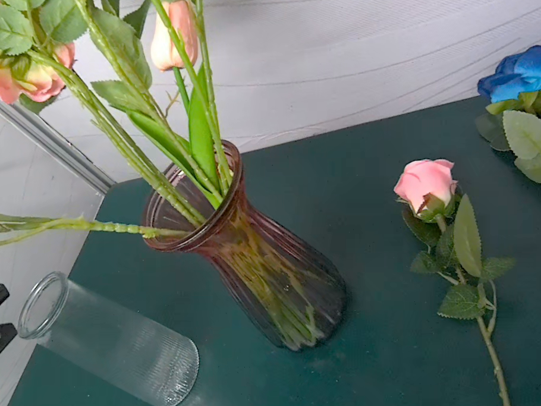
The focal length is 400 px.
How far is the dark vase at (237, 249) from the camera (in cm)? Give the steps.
True size ≈ 21.7 cm
Opposite edges: (169, 168), (316, 344)
Size in the image = √((316 − 169)² + (344 − 168)²) = 229 px
Depth = focal length × true size / size in the image = 400 × 21.7 / 229 = 37.9 cm
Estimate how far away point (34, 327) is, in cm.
39.1
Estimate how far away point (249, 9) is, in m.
0.471
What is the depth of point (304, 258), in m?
0.378
